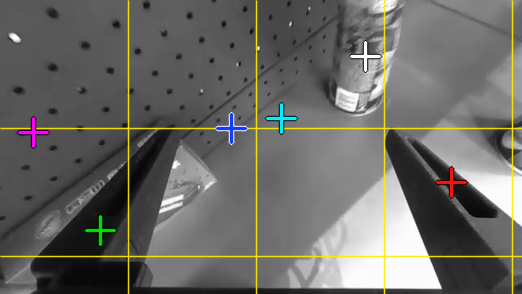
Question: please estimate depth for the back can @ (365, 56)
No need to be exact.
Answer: 9 in

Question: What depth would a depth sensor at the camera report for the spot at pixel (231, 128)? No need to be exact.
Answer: 13 in

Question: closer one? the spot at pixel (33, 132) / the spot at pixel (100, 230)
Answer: the spot at pixel (100, 230)

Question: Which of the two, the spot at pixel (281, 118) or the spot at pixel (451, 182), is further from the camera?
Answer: the spot at pixel (281, 118)

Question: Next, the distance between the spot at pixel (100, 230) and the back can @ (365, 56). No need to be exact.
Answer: 9 in

